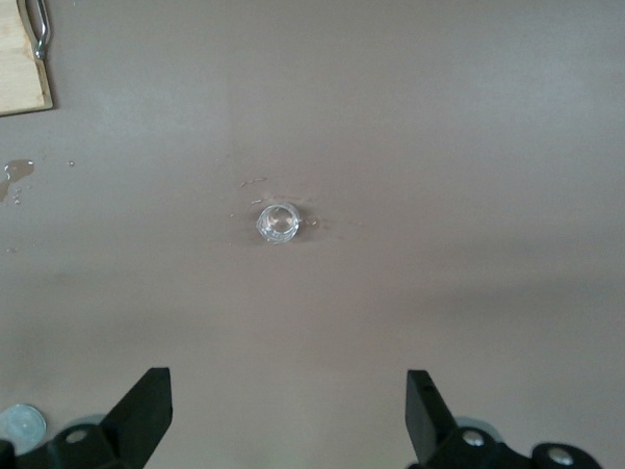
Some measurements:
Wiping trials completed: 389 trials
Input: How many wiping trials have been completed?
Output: A total of 389 wiping trials have been completed.
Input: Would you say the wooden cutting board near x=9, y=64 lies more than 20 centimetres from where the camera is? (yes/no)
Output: Yes.
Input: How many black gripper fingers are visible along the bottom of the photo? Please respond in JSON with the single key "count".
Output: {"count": 2}
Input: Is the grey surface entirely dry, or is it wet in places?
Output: The grey surface is wet in places.
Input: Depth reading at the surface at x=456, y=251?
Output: Approx. 55.7 centimetres.
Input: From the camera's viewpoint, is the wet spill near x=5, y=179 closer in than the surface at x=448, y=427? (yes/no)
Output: No.
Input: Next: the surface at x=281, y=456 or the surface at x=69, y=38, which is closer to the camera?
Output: The surface at x=69, y=38.
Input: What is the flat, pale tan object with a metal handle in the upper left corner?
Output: A wooden board
